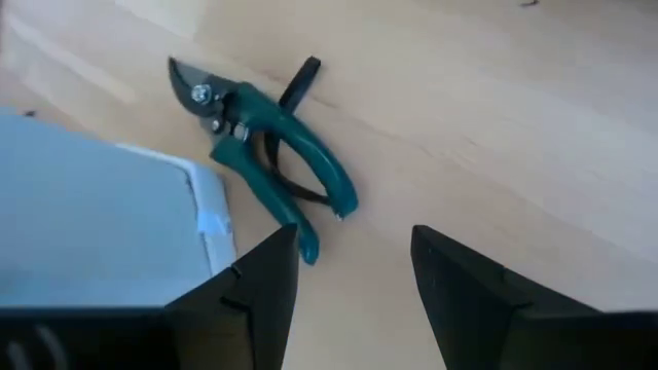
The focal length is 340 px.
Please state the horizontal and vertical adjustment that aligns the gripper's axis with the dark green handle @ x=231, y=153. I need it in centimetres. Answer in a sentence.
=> Relative to where the gripper currently aims, the dark green handle @ x=231, y=153 lies 6.4 centimeters left and 0.5 centimeters up.
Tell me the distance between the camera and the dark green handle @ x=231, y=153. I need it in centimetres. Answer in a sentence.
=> Relative to the camera, the dark green handle @ x=231, y=153 sits at a depth of 18.8 centimeters.
